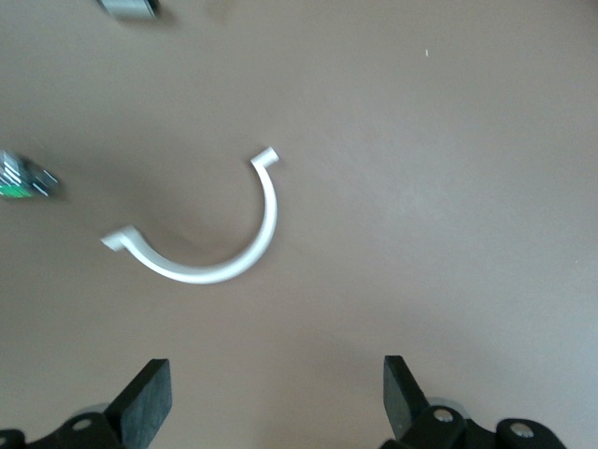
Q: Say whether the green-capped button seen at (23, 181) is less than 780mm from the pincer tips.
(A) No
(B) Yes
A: B
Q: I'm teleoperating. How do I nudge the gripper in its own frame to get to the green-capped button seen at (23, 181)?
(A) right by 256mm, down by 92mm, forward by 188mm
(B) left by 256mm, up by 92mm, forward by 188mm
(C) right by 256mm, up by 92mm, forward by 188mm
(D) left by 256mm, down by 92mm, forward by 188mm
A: B
